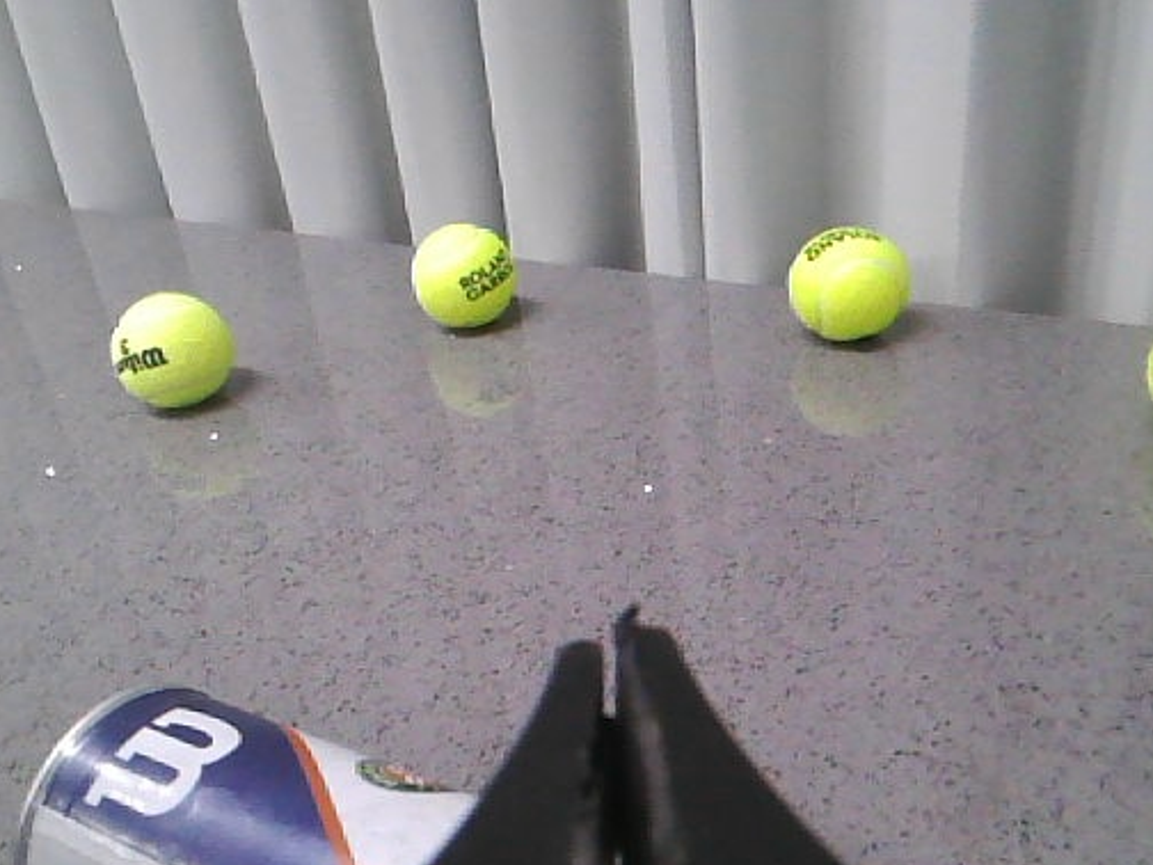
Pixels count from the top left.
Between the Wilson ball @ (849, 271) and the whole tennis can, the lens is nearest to the whole tennis can.
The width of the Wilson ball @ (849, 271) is 2.7 inches.
